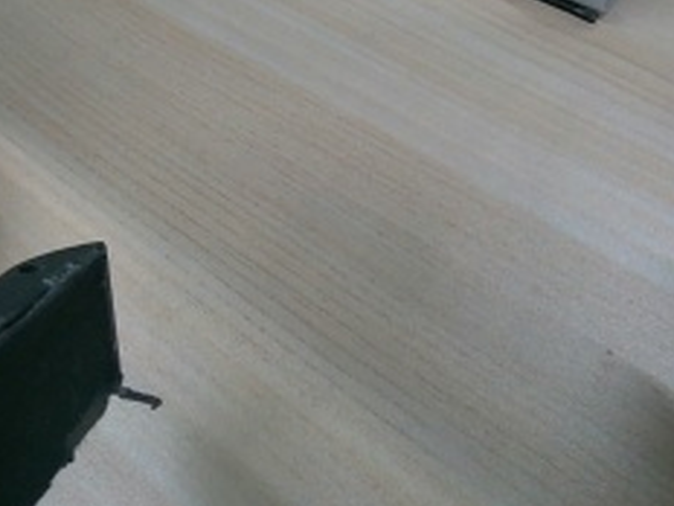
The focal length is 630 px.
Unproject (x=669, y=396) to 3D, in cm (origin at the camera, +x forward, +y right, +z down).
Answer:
(10.4, 5.6, 2.4)

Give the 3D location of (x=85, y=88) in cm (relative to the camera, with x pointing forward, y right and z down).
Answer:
(15.8, -6.2, -4.1)

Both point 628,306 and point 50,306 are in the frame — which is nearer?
point 50,306

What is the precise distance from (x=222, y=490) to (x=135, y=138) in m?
0.082

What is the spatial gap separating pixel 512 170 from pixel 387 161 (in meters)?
0.026

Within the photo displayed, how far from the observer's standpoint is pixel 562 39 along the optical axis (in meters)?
0.144

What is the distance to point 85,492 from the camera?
4.34 inches

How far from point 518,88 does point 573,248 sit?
0.042m

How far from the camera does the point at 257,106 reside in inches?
5.78

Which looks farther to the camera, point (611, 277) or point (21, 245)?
point (21, 245)

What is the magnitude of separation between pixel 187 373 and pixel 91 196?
1.95 inches

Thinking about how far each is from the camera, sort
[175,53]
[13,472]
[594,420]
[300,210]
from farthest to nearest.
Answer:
1. [175,53]
2. [300,210]
3. [594,420]
4. [13,472]

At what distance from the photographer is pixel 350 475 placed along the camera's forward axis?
0.105 meters

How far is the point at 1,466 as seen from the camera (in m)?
0.064

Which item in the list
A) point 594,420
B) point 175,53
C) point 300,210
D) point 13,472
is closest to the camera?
point 13,472

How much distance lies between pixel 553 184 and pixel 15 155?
0.122 meters

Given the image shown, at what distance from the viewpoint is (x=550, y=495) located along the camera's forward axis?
10.0 cm

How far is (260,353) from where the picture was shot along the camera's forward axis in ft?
0.387

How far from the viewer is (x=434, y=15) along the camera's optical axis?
0.153 meters

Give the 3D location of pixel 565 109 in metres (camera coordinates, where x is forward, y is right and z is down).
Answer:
(0.134, 0.050, -0.031)

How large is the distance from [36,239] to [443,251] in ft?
0.283

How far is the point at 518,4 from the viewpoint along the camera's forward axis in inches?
5.97
